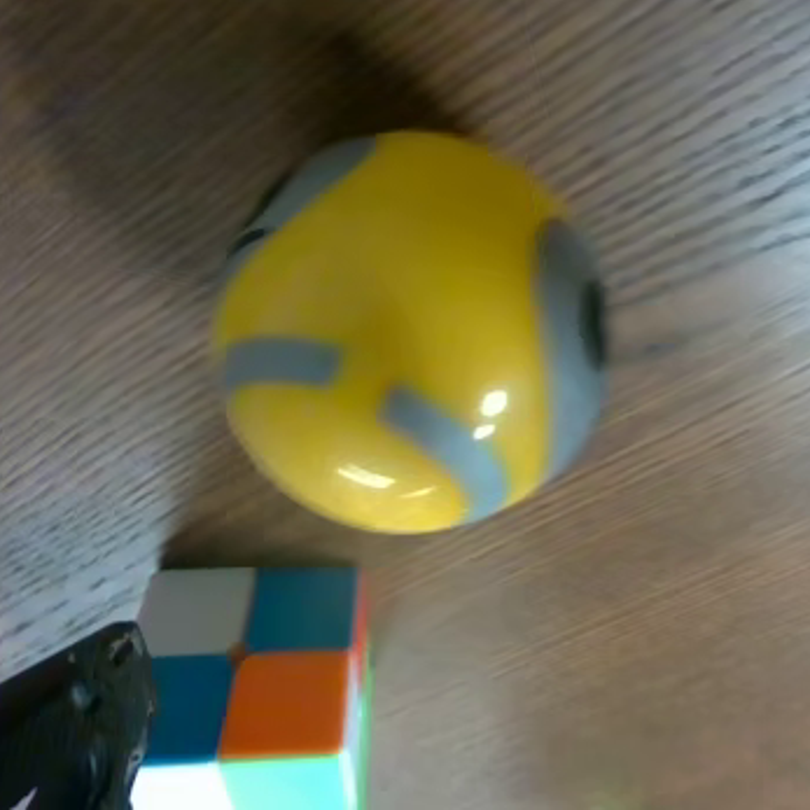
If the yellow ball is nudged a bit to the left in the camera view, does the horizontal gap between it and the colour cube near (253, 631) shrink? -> Yes.
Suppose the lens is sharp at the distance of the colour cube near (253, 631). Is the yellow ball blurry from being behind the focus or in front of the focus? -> In front of the focus.
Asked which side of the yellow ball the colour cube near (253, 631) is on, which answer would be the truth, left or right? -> Left.
